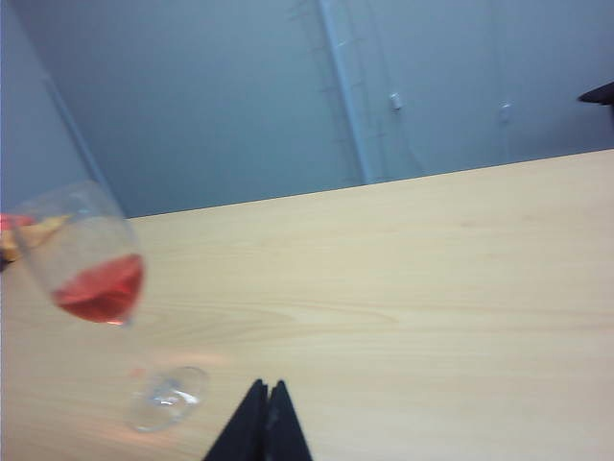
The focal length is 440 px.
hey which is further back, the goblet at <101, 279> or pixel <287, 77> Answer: pixel <287, 77>
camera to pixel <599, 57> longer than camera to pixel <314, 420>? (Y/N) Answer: Y
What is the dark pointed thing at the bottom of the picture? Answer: The tip of the gripper
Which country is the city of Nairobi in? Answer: Kenya
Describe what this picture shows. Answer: A clear goblet with something red in its bowl is on the left above a pale wooden table, with a dark gripper tip at the bottom and a blue-grey wall behind.
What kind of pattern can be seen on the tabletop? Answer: It has a faint, light wood grain.
